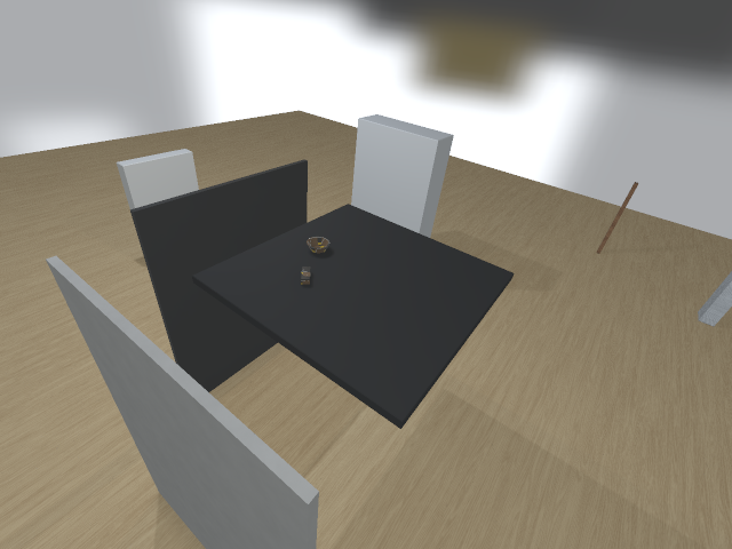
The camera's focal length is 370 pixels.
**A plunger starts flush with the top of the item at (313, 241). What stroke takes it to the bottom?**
26 millimetres

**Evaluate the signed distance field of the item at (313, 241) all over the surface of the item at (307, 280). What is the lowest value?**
101 millimetres

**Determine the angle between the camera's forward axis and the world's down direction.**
55 degrees

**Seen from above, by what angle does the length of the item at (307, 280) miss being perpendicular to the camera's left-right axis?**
9 degrees

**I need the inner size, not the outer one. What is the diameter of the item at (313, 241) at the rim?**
75 millimetres

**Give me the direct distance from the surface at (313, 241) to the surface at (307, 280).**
235 millimetres

